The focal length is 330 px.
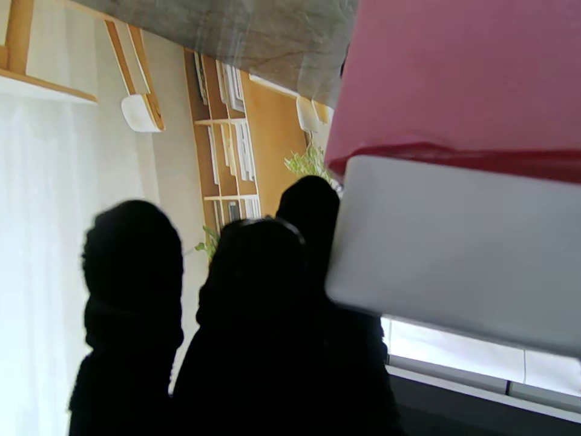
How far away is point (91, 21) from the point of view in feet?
1.250

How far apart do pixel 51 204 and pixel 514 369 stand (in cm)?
181.8

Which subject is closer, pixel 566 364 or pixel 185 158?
pixel 185 158

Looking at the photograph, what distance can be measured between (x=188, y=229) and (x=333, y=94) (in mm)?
430

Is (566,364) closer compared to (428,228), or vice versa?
(428,228)

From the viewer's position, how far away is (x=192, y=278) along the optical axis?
42.6cm

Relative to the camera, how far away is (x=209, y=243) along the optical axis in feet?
1.490

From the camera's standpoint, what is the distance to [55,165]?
1.080 ft

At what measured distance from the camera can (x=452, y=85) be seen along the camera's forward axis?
0.082 metres

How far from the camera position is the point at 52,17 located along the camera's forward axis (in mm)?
348

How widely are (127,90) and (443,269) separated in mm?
437

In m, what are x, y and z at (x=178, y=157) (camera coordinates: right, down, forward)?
(-0.151, -0.081, 0.440)

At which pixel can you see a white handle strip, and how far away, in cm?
(498,260), 7.1 cm

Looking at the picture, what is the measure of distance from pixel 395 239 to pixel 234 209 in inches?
17.09

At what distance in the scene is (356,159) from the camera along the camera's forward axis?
8.6 centimetres

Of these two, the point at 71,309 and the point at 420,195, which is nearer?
the point at 420,195

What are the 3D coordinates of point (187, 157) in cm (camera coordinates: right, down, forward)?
(-14.2, -8.2, 45.0)

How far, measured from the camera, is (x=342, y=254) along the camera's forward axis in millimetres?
82
